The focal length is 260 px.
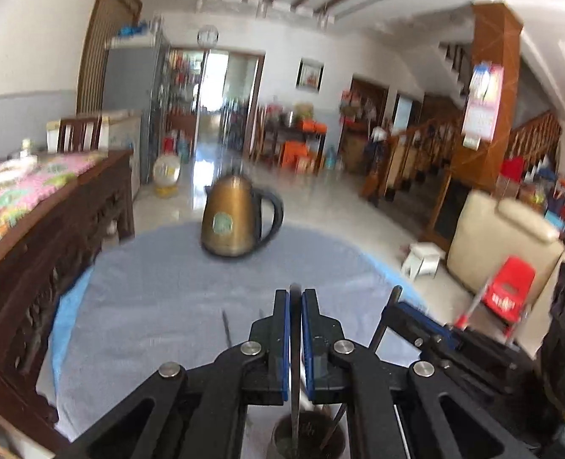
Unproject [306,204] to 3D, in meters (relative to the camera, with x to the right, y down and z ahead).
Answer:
(0.279, -0.291, 2.968)

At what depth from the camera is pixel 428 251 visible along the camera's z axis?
6.026ft

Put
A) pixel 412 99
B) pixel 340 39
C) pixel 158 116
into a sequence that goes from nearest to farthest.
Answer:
pixel 158 116
pixel 340 39
pixel 412 99

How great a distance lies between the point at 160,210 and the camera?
2.250 meters

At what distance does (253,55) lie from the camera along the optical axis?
386.5 cm

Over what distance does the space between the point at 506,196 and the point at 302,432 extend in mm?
3365

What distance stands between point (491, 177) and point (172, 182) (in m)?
3.151

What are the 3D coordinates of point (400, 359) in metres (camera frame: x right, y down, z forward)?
(0.233, 0.261, 0.433)

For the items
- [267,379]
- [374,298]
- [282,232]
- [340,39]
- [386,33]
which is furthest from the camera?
[340,39]

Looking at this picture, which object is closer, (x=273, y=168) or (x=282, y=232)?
(x=282, y=232)

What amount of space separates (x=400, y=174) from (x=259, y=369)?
3.705 m

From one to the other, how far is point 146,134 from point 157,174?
0.524m

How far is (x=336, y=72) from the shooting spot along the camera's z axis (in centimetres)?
435.7

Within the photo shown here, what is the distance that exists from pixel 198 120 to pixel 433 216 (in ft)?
13.333

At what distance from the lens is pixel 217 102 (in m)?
4.414

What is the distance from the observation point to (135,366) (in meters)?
0.336

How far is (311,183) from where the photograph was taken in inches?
148.99

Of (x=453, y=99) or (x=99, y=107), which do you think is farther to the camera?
(x=453, y=99)

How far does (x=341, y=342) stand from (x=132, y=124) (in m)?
2.489

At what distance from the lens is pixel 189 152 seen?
4.116 meters

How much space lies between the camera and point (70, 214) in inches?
17.45

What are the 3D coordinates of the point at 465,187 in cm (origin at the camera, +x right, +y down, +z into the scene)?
(167.0, -38.7, 192.8)

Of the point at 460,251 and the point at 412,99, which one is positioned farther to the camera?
the point at 412,99
